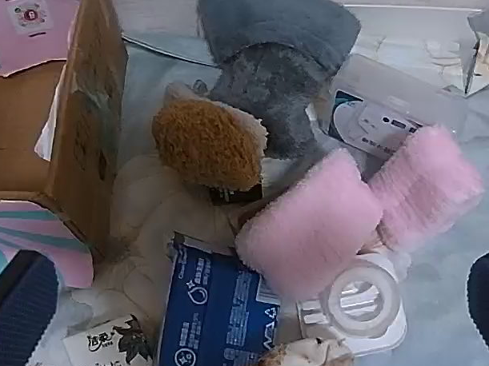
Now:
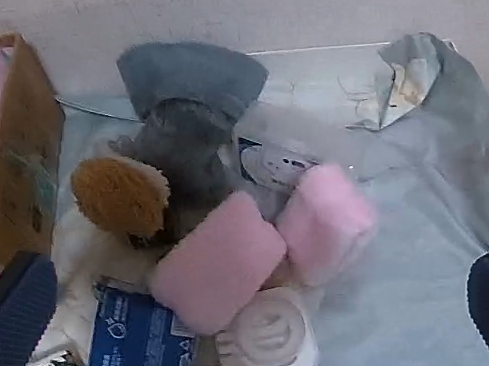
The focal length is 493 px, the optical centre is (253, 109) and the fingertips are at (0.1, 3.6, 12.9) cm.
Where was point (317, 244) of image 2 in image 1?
[417, 209]
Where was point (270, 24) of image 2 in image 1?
out of view
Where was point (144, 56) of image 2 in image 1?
out of view
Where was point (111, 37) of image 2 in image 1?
out of view
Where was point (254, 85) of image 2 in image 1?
[348, 37]
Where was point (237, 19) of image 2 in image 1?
out of view
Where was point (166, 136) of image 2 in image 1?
[258, 82]
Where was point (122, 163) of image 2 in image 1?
[219, 107]
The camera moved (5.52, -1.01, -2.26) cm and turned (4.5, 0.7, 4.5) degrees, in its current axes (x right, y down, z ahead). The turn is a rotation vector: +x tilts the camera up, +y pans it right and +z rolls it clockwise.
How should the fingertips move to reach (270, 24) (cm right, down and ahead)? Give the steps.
Same point in image 1: out of view, so can't triangulate
Depth ≈ 34.5 cm
Right of the camera = (x - centre x) * depth / focal length = (270 - 253) * 34.5 / 493 = 1.2 cm
Down from the camera = (y - centre y) * depth / focal length = (24 - 109) * 34.5 / 493 = -5.9 cm
From the fingertips = (right, down, depth) - fingertips = (1.2, -5.9, 34.5) - (0.1, 3.6, 12.9) = (1.1, -9.5, 21.6) cm
Between the fingers? no
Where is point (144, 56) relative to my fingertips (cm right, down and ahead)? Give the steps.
Same point in image 1: out of view, so can't triangulate
Depth ≈ 33.6 cm
Right of the camera ≈ -7.6 cm
Down from the camera ≈ -3.7 cm
From the fingertips = (right, down, depth) - fingertips = (-7.6, -3.7, 33.6) - (0.1, 3.6, 12.9) = (-7.7, -7.3, 20.7) cm
Between the fingers? no
